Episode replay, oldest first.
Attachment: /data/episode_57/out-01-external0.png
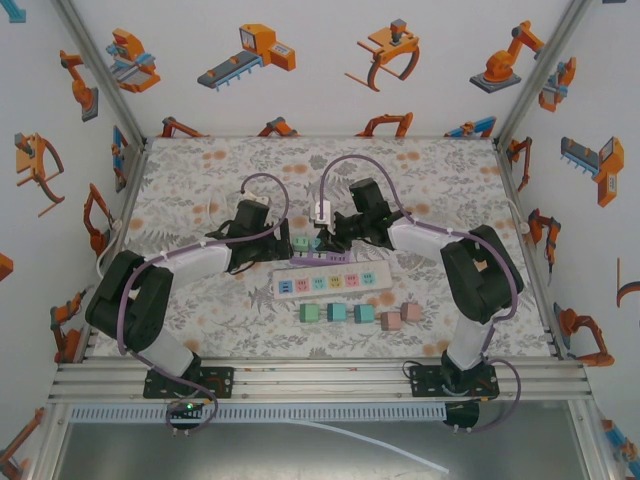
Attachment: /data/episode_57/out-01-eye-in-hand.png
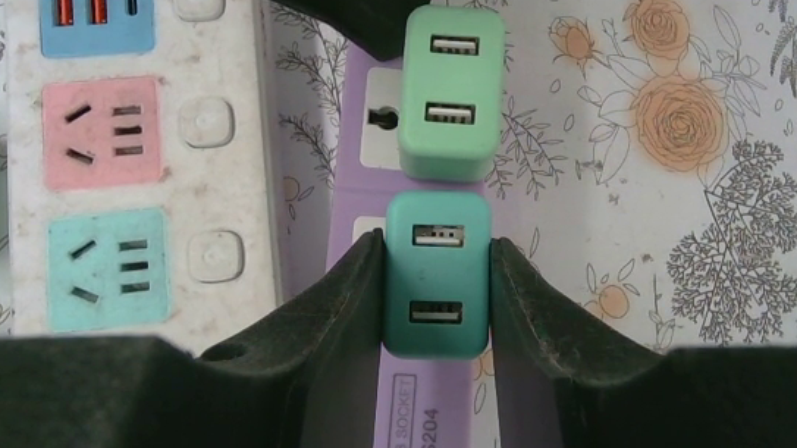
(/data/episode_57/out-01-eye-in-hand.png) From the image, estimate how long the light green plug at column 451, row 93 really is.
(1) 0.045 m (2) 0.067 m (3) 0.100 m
1
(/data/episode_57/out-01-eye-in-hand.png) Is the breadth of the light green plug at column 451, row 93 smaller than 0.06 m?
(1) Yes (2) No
1
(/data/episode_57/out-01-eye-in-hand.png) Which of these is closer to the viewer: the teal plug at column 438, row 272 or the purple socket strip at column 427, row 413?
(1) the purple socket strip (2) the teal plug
2
